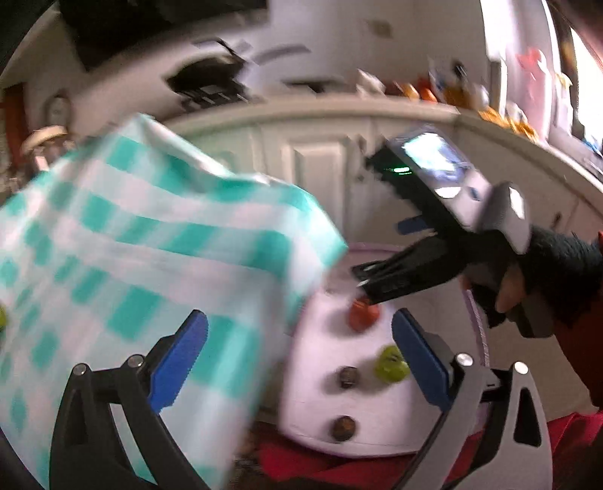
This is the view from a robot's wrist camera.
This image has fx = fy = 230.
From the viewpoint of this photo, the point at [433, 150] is 142 millimetres away.
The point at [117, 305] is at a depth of 163 millimetres.
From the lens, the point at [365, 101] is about 454 millimetres away.
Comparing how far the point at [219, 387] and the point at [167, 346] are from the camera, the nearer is the point at [167, 346].
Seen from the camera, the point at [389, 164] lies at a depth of 145 millimetres.
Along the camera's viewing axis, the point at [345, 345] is 357 millimetres out.
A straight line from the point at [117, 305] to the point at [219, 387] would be 133 millimetres long.
